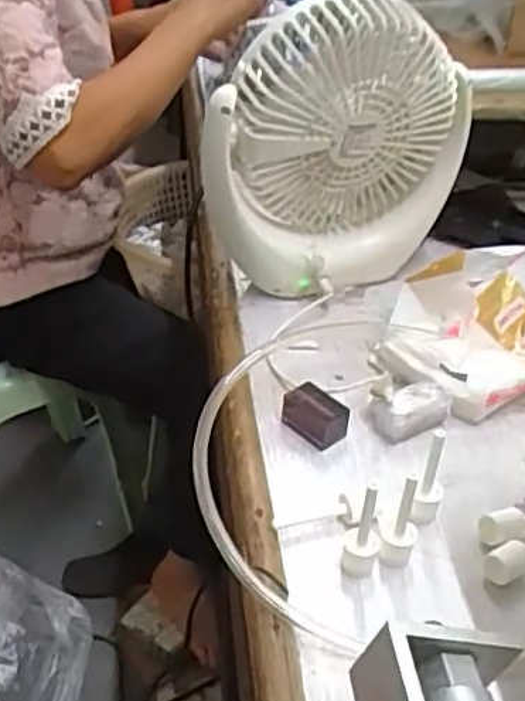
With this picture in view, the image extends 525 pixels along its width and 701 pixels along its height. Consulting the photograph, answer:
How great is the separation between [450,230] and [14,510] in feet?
3.650

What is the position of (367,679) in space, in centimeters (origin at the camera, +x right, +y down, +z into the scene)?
(4.1, 12.7, 29.9)

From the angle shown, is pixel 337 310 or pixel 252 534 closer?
pixel 252 534

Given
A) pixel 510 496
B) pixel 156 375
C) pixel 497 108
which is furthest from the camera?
pixel 156 375

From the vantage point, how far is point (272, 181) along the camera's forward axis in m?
0.593

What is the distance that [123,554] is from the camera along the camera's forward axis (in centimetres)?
120.1

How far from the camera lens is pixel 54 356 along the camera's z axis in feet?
3.188

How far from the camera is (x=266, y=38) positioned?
53.8 cm

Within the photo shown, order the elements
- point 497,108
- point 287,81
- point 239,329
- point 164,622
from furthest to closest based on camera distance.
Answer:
point 164,622
point 497,108
point 239,329
point 287,81

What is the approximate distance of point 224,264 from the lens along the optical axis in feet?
2.144

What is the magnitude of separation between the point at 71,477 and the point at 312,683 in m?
1.190

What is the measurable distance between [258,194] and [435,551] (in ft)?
0.964

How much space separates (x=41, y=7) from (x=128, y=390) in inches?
17.26

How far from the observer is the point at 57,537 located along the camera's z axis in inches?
58.19

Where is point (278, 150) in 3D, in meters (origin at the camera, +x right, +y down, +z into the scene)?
(0.011, -0.138, 0.558)

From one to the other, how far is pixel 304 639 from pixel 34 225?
641mm

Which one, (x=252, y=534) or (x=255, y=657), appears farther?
(x=252, y=534)

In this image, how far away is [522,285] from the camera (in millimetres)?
559

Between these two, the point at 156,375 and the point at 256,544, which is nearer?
the point at 256,544

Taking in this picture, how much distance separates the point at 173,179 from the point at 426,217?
62.6 centimetres

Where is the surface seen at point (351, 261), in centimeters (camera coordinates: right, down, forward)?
(7.1, -7.1, 64.3)

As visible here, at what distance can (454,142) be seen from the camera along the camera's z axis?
0.603 m

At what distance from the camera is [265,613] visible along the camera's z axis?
1.287 feet
